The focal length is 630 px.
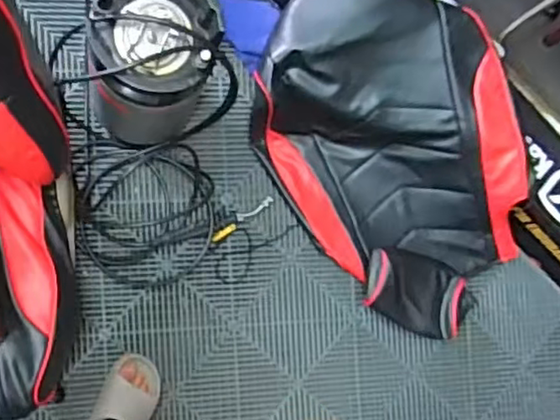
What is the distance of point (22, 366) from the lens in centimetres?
99.6

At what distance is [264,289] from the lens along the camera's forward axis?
1.407 meters

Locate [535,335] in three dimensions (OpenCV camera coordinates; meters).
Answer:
(0.612, 0.313, 1.587)

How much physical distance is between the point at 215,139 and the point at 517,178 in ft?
2.119

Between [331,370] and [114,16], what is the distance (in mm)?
882

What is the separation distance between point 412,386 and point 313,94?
2.325ft

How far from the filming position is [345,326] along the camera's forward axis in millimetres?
1457

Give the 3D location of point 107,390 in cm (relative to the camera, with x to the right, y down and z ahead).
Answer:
(-36.1, 37.7, 125.1)

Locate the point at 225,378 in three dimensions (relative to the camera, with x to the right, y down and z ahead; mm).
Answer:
(-124, 376, 1359)

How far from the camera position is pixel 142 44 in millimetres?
1015

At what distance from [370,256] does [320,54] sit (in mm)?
457

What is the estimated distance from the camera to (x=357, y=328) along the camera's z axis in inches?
57.47

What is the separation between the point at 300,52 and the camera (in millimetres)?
1342

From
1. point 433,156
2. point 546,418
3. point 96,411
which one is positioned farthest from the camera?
point 546,418

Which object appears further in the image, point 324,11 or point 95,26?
point 324,11

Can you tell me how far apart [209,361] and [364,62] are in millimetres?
711

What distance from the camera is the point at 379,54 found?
1.363 m

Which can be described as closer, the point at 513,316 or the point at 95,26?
the point at 95,26

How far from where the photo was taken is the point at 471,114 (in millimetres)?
1385

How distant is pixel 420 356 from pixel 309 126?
1.955 ft

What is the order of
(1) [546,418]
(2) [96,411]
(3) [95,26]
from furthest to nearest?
(1) [546,418] → (2) [96,411] → (3) [95,26]

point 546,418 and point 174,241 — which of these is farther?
point 546,418

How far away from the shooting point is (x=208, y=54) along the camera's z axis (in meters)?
1.024
